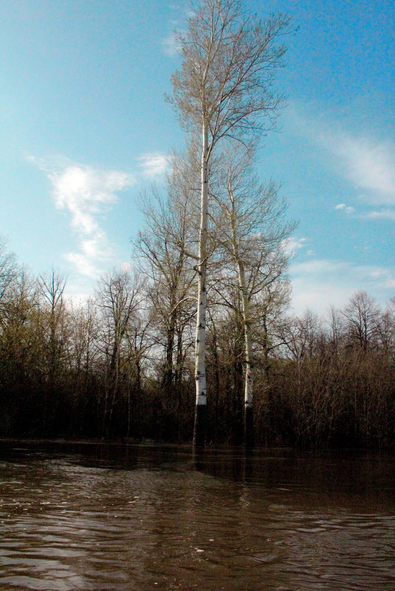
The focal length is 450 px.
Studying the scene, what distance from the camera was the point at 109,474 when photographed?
337 inches

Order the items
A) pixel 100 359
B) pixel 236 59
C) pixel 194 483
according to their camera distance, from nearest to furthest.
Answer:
pixel 194 483 → pixel 236 59 → pixel 100 359

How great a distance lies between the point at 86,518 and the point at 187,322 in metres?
19.2

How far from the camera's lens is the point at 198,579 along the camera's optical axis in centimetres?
308

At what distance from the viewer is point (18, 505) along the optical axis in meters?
5.23

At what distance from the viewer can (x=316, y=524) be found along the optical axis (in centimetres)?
500

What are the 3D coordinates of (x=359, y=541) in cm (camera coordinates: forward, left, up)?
(433, -157, -238)

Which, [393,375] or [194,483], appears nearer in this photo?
[194,483]

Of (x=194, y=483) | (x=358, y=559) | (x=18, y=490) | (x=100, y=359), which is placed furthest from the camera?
(x=100, y=359)

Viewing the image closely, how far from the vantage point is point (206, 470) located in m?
9.79

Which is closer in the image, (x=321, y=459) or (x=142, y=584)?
(x=142, y=584)

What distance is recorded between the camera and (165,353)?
2577 centimetres

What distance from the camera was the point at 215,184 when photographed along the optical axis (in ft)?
65.9

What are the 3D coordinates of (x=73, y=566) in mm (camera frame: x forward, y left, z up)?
(3234, 894, -1952)

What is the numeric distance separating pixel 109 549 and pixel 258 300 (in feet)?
58.9

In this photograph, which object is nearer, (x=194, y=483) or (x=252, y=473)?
(x=194, y=483)

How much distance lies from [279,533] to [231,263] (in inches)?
576

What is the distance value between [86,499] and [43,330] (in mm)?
20453

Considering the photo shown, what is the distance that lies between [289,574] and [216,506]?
2.60 m

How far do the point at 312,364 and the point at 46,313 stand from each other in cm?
1603

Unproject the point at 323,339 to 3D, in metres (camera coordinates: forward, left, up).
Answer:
(43.62, -12.20, -4.30)

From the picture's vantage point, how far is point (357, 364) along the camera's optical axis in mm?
22094

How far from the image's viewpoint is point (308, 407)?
20.1 metres
